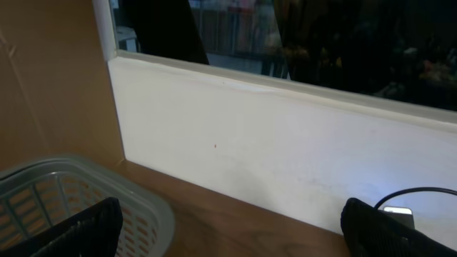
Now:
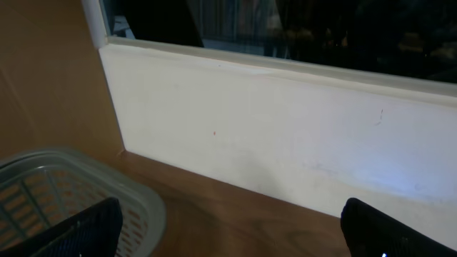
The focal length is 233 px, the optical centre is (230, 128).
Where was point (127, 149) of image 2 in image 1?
[127, 158]
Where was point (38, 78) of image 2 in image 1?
[50, 87]
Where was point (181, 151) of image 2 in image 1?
[181, 162]
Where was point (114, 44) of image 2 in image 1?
[122, 57]
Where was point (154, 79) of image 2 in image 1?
[159, 92]
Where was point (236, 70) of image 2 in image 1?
[239, 87]
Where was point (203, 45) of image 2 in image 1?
[208, 62]
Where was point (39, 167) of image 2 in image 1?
[52, 173]
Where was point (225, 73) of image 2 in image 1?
[228, 89]
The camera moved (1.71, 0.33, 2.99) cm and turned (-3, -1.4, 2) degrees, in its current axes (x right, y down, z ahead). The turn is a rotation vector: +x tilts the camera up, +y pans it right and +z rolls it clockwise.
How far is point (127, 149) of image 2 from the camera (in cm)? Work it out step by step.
In image 1: (127, 158)
Lens distortion: small
Without the rotation = (127, 158) rotated by (3, 1.4, -2) degrees = (135, 149)
Parallax in x = 135 − 127 = 8 px, too small to triangulate
Depth ≈ 82.7 cm
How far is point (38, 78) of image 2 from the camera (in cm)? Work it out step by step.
In image 1: (50, 87)
Lens distortion: small
Without the rotation = (50, 87) rotated by (3, 1.4, -2) degrees = (56, 81)
Parallax in x = 56 − 38 = 18 px
Pixels from centre = 56 − 230 = -174 px
Depth = (focal length × move right − pixels from centre × move ahead) ÷ parallax = (233 × 1.71 − (-174) × 2.99) ÷ 18 = (398.43 − (-520.26)) ÷ 18 = 918.69 ÷ 18 = 51.0 cm
